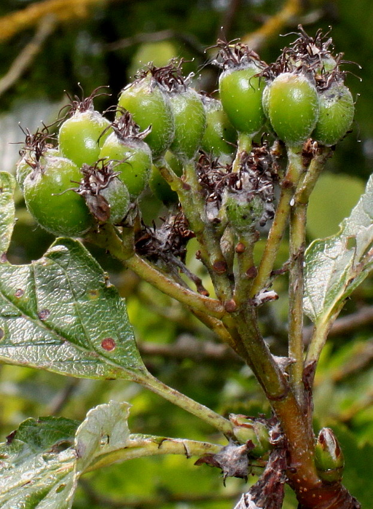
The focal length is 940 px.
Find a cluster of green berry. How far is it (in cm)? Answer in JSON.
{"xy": [182, 132], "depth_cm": 12.9}
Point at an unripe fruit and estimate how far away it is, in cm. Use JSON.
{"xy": [57, 197], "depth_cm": 12.1}
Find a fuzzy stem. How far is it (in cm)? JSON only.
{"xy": [296, 298], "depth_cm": 12.7}
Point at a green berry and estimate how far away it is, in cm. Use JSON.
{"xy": [150, 112], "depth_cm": 12.5}
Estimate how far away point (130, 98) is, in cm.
12.6
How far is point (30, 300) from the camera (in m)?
0.138
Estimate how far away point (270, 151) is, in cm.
13.5
